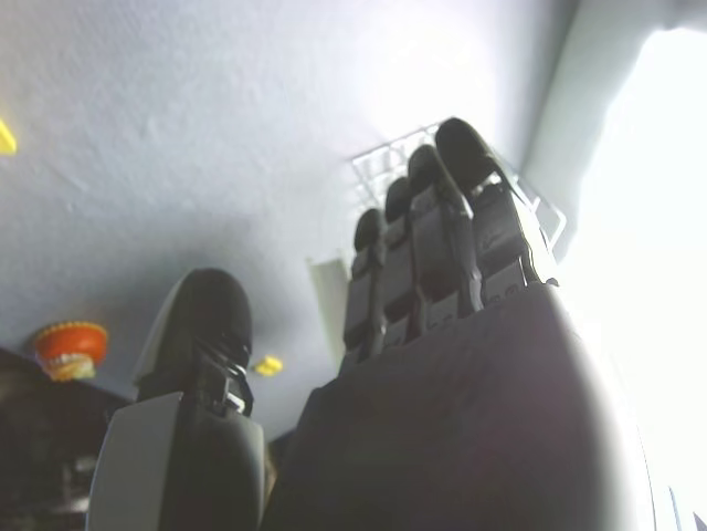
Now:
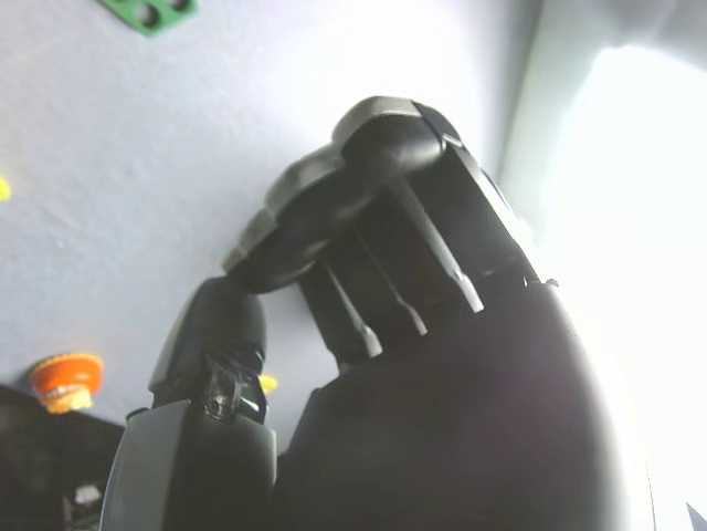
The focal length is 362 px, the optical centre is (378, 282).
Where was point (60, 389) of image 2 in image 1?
[63, 358]
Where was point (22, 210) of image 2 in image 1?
[29, 167]
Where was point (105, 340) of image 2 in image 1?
[111, 310]
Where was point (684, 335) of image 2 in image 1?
out of view
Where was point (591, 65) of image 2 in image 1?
[637, 48]
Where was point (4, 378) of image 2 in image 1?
[7, 343]
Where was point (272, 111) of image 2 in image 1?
[296, 76]
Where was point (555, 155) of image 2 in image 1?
[586, 143]
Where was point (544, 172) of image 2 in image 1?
[572, 161]
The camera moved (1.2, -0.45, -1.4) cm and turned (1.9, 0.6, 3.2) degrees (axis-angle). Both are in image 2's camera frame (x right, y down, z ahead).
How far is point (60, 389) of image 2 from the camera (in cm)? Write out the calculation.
In image 1: (63, 358)
Lens distortion: small
Corrected for the turn = (63, 358) rotated by (-1.9, -0.6, -3.2) degrees = (59, 389)
Parallax in x = 59 − 60 = -1 px, too small to triangulate
Depth by eye ≈ 31.8 cm
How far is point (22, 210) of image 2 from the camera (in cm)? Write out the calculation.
In image 1: (29, 167)
Lens distortion: too large to triangulate
Depth by eye ≈ 23.4 cm
